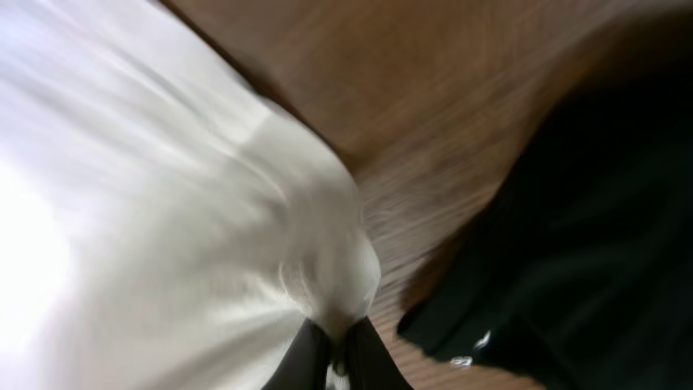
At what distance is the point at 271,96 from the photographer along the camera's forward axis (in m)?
0.114

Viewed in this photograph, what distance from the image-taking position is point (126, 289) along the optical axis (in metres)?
0.151

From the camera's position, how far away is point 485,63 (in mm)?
98

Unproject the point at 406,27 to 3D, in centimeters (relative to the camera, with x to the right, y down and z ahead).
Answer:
(1.7, -4.6, 9.6)

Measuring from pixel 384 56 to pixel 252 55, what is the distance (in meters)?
0.040

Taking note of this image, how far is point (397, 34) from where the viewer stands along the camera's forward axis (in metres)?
0.097

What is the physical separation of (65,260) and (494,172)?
0.173m

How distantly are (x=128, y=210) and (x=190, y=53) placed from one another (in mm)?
68

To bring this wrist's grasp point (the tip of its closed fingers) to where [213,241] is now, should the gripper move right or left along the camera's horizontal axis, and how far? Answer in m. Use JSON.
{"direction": "left", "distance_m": 0.051}

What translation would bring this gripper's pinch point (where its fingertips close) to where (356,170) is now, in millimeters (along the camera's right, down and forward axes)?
(5, -43, 29)

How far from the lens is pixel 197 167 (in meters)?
0.128

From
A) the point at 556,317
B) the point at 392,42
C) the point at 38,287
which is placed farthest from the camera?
the point at 38,287

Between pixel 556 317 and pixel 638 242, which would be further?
pixel 556 317

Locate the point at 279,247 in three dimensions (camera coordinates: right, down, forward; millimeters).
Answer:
(-23, 20, 130)

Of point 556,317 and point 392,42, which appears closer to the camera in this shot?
point 392,42

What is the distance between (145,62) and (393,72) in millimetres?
78

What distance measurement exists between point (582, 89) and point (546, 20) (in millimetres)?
23

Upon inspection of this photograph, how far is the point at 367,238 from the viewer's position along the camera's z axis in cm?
13.7

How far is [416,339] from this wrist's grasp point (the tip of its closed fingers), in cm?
8.1

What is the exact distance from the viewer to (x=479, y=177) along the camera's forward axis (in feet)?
0.386

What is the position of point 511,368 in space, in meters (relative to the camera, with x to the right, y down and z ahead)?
(0.071, 0.073, 0.146)

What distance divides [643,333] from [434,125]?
10.1cm

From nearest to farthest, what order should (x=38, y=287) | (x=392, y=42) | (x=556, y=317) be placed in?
(x=392, y=42) < (x=556, y=317) < (x=38, y=287)

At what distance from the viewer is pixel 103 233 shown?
0.140m

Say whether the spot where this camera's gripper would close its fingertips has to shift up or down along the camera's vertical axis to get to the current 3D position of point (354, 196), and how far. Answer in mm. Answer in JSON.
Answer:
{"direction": "up", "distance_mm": 34}

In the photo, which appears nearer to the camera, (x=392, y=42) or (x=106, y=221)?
(x=392, y=42)

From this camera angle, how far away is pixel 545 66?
3.76 inches
